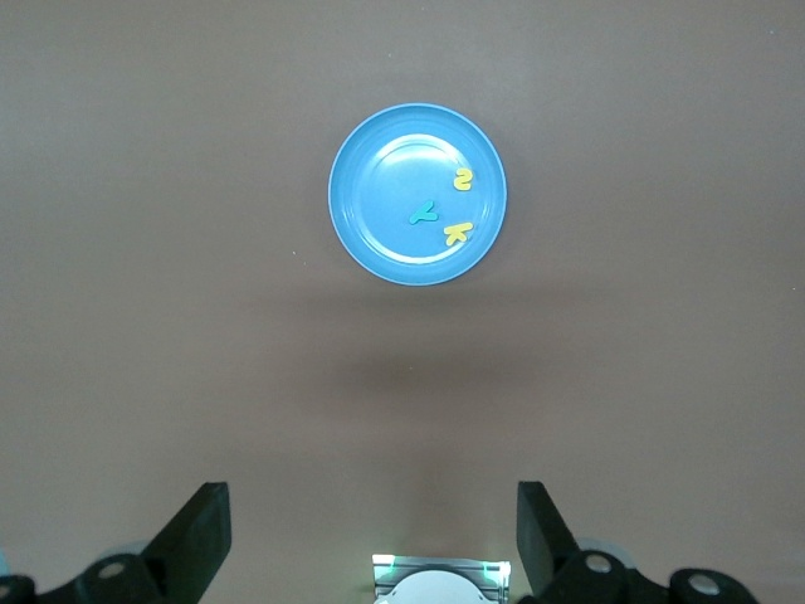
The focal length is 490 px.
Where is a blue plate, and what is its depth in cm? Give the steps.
Location: (376, 214)
Edges: (418, 103), (418, 285)
Size in the image = 285 - 103 = 182 px
Physical size ~ 19.7 cm
Depth = focal length * physical size / size in the image = 490 * 19.7 / 182 = 53.0 cm
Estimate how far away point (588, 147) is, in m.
0.533
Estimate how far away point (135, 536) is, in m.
0.720
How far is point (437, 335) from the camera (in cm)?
60.1
